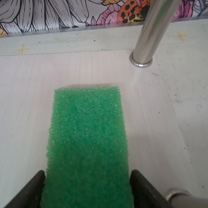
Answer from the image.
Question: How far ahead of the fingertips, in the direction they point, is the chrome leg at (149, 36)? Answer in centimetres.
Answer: 9 cm

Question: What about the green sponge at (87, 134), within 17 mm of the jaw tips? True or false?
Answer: false

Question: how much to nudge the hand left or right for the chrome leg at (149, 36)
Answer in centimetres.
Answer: 7 cm to the right

